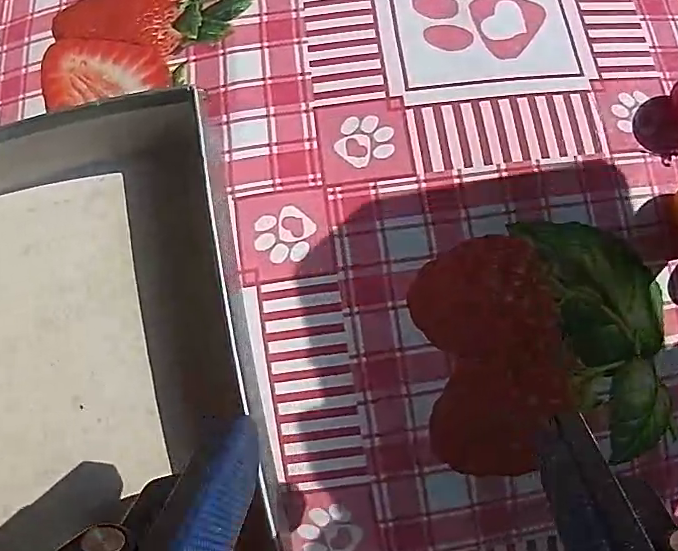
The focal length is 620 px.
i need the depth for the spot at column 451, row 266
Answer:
Around 19.6 centimeters
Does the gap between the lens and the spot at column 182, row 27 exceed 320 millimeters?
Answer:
No
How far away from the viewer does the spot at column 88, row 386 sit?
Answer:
Around 19.2 centimeters
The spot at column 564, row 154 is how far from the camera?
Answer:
Around 20.1 centimeters
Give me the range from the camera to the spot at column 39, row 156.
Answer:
Around 19.2 centimeters
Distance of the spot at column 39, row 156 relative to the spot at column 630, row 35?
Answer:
Around 22.2 centimeters
